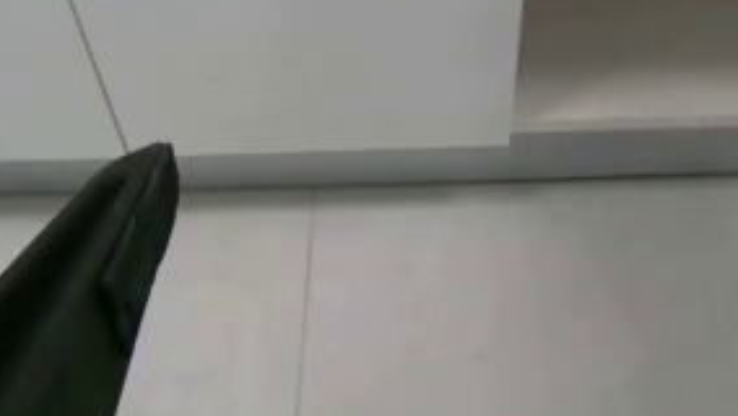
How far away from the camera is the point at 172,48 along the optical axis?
77.2 centimetres

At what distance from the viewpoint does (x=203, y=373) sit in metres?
0.824

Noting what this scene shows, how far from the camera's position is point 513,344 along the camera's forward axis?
0.818 metres

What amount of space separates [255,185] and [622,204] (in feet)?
1.340

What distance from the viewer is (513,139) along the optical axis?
913mm

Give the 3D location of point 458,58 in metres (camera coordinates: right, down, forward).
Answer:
(0.084, -0.135, 0.774)

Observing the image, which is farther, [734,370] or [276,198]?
[276,198]

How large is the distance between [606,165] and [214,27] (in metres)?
0.452

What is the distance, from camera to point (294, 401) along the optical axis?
0.798 metres

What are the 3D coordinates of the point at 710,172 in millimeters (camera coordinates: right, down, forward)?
(391, -39, 938)

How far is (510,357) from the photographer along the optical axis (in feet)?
2.657

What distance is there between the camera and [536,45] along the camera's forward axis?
36.52 inches

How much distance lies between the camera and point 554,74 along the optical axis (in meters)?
0.896

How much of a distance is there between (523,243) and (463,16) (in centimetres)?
27.0

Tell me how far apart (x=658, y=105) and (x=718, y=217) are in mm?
149

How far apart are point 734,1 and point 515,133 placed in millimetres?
329

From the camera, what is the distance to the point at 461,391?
79.1cm

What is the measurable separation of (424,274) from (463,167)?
0.138 meters

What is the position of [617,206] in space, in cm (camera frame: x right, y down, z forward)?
(27.6, 0.0, 91.9)
